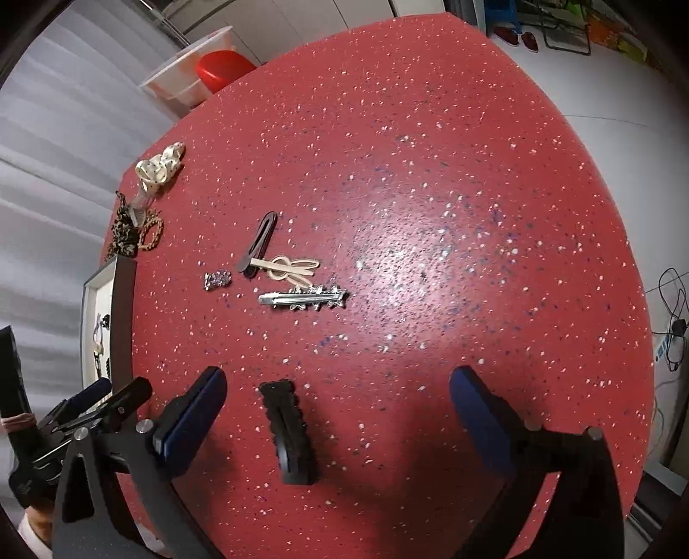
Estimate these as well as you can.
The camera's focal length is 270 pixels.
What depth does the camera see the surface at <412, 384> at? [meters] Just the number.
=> 0.149
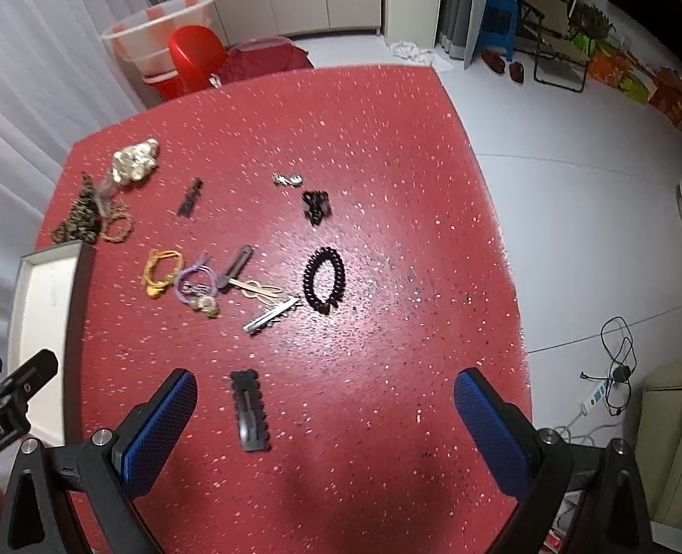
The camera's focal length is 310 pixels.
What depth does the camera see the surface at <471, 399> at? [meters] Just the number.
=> 0.095
